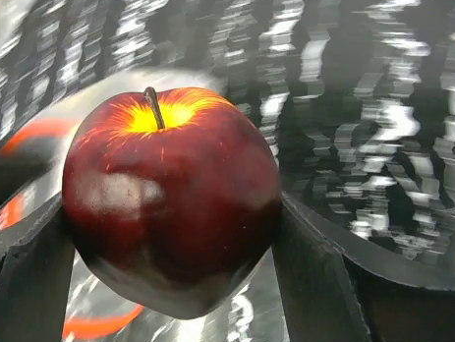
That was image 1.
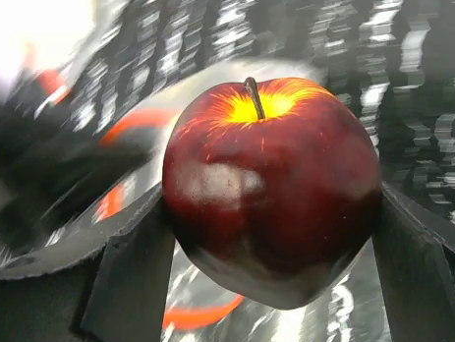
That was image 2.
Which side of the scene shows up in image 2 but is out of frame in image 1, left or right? left
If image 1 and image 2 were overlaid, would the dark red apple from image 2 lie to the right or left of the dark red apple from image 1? right
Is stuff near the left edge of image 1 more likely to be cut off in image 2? no
